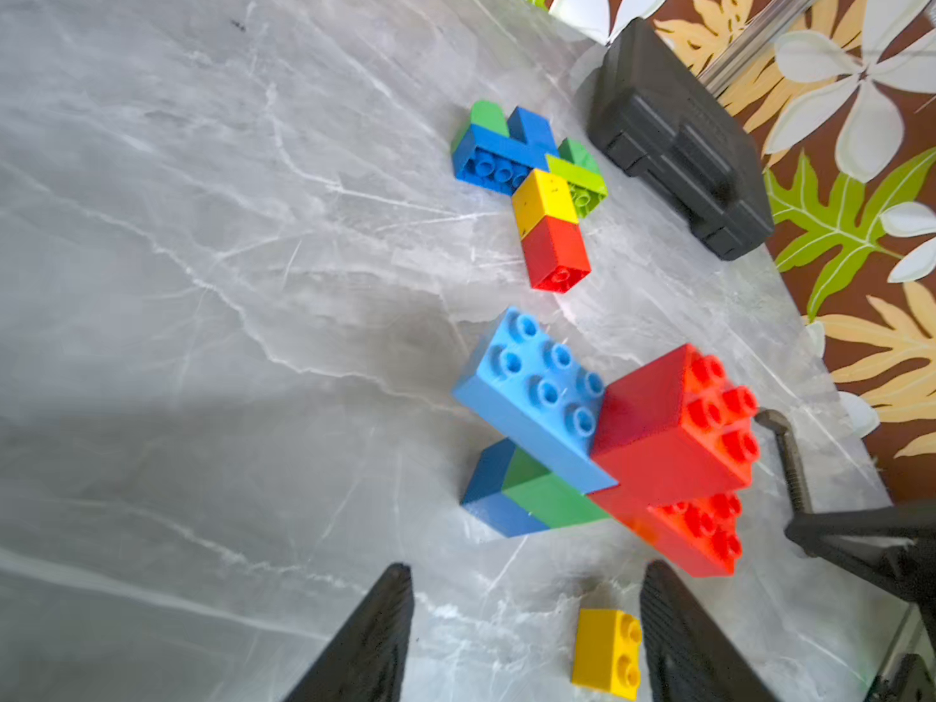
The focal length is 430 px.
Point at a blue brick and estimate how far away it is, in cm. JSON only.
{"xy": [523, 382], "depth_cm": 14.2}
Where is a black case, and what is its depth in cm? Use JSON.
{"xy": [664, 129], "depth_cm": 41.5}
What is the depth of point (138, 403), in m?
0.159
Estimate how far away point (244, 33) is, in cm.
24.9
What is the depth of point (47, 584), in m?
0.130
